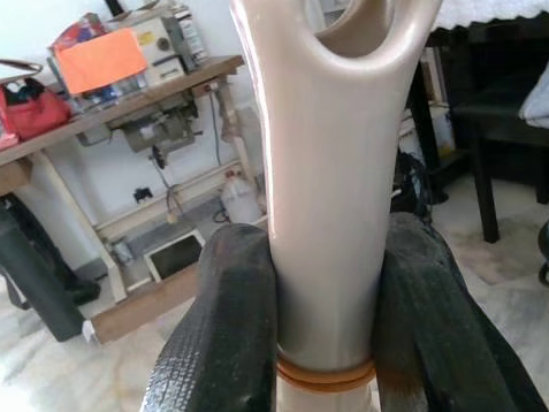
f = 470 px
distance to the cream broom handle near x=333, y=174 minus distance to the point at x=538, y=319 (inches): -39.3
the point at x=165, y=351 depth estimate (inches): 2.6
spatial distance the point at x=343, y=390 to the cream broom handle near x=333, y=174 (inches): 1.9
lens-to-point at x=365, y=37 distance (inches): 3.0
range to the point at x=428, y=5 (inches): 2.7
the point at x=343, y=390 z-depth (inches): 3.7
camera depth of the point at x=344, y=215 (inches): 2.9
